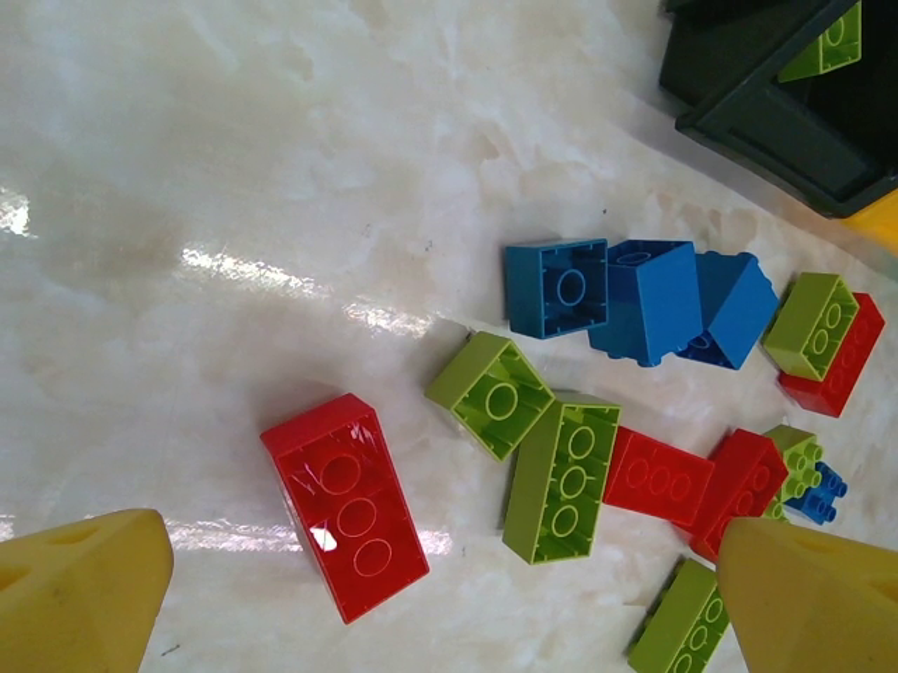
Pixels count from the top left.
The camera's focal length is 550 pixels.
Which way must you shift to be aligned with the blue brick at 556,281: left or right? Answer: Right.
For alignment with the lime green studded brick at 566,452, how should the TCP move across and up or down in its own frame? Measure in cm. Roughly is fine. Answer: 5 centimetres to the right, 6 centimetres down.
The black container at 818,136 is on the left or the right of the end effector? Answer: Right.
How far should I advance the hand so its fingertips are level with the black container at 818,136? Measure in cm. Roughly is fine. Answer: 16 centimetres.
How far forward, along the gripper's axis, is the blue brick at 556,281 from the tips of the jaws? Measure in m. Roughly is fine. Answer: 0.11 metres.
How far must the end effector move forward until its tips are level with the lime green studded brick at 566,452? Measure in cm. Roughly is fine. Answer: 10 centimetres.
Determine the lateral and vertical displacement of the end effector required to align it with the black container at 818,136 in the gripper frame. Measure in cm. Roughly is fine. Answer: 15 centimetres to the right, 5 centimetres up.
